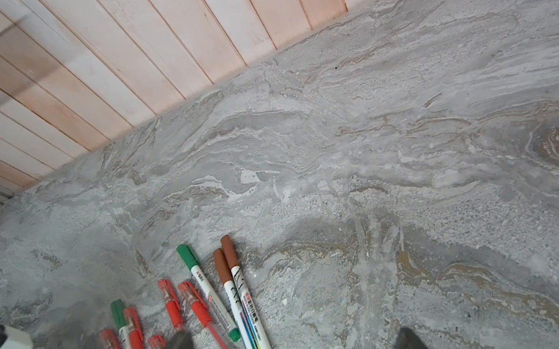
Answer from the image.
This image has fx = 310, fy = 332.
Q: Which is closer to the camera if you compare the point at x=117, y=165 and the point at x=557, y=1?
A: The point at x=557, y=1.
Q: Please report the distance between the lens and the point at x=165, y=0.
A: 0.49m.
Q: Measure the straight-line distance from the point at x=228, y=204 to the point at x=557, y=1.
A: 0.43m.
Q: the depth at the point at x=156, y=215?
A: 0.46m.
Q: Which is further into the scene, the point at x=136, y=65 or the point at x=77, y=270?
A: The point at x=136, y=65.
Q: distance camera the point at x=228, y=204
A: 0.40m.
Q: Give the 3D distance separating the point at x=165, y=0 and the point at x=136, y=65.
A: 0.14m.
